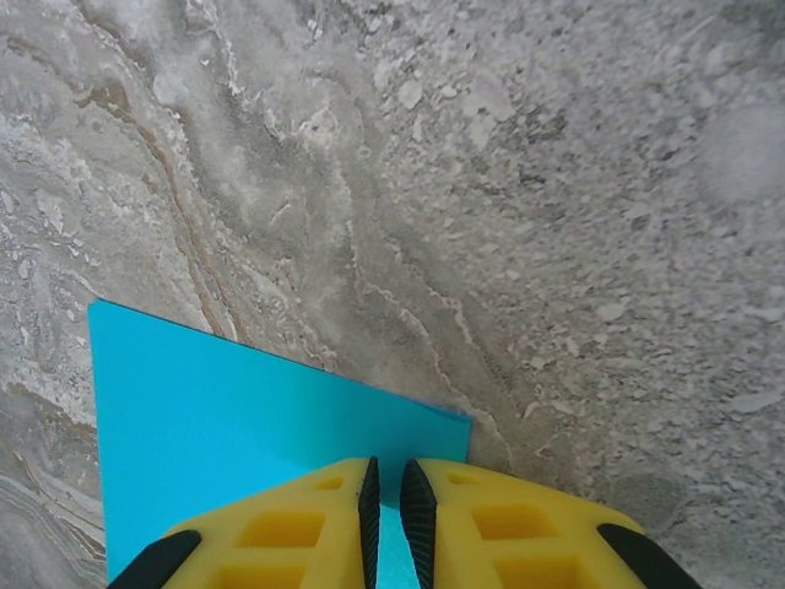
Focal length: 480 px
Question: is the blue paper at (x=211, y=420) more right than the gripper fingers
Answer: No.

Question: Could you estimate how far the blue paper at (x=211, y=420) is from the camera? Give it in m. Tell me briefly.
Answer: The blue paper at (x=211, y=420) sits about 0.108 m away.

